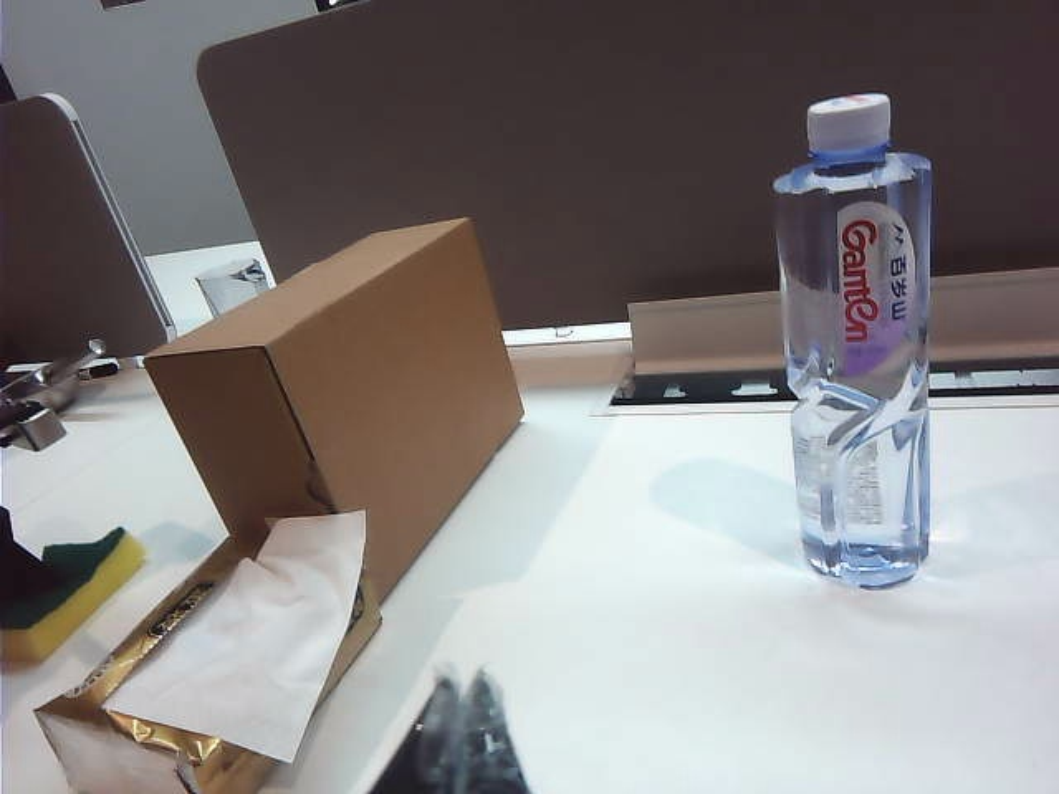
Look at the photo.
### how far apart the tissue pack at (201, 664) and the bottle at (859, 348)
331mm

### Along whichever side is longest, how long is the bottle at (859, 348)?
234mm

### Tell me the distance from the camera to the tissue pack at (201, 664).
352mm

